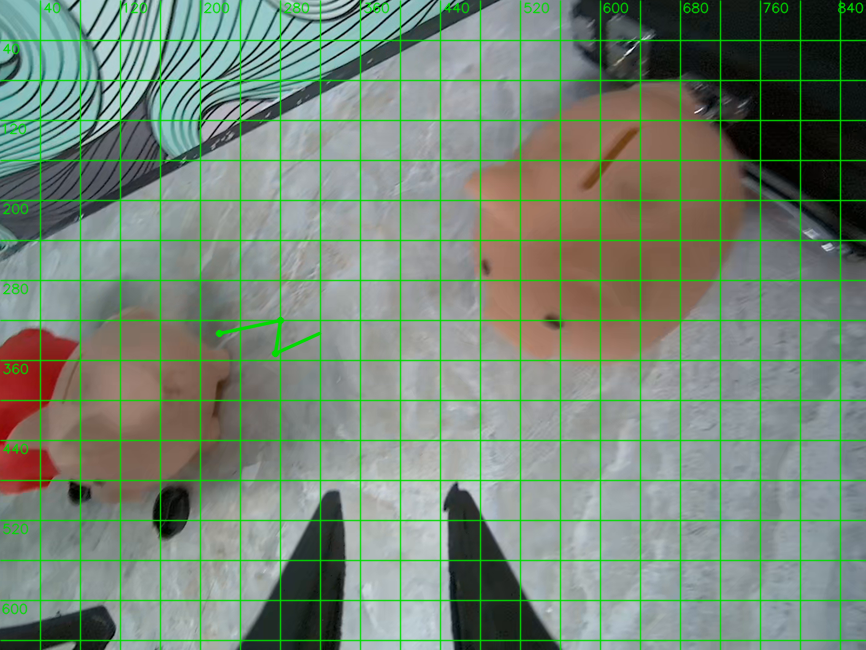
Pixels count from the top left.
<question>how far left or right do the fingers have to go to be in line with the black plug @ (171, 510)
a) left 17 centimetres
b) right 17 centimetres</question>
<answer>a</answer>
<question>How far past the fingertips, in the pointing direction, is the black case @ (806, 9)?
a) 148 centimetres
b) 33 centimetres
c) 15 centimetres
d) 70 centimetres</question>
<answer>c</answer>
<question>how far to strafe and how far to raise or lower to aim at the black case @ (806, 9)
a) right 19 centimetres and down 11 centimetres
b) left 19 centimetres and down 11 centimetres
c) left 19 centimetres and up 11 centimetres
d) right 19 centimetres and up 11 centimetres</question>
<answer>d</answer>
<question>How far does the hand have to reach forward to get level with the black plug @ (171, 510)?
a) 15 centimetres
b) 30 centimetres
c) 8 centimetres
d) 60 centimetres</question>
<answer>a</answer>
